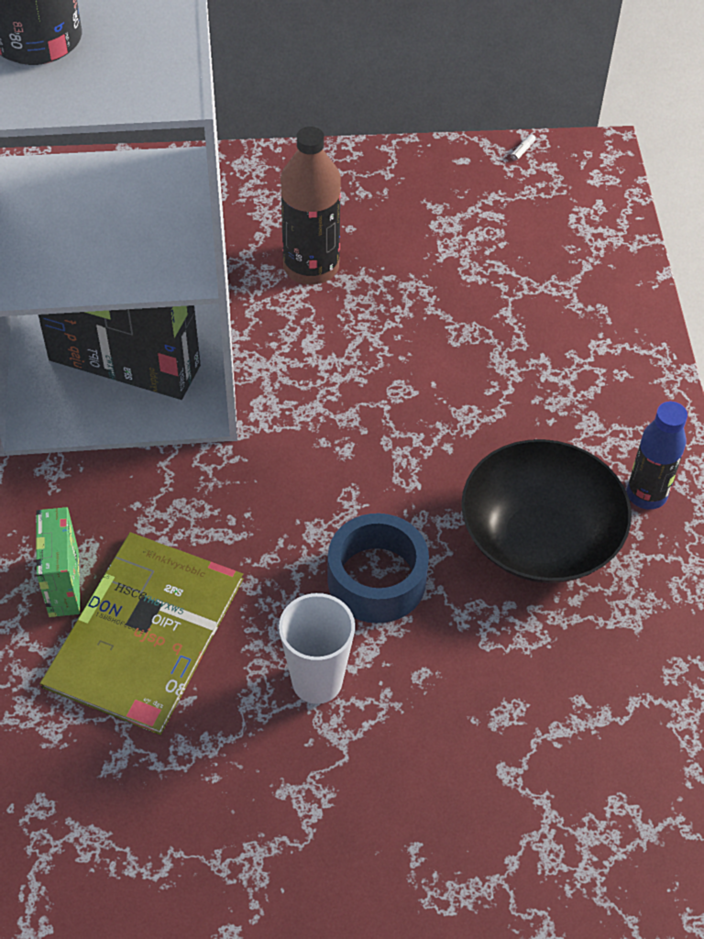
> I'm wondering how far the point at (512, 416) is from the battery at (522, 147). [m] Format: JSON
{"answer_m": 0.42}
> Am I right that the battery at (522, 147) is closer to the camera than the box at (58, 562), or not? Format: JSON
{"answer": false}
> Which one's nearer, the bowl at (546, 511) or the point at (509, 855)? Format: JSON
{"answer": "point at (509, 855)"}
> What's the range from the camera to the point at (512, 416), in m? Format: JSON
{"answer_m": 1.65}
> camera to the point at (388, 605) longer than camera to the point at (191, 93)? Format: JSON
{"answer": true}
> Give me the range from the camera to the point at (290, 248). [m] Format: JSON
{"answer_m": 1.72}
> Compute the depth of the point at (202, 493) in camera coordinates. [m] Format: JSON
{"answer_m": 1.58}
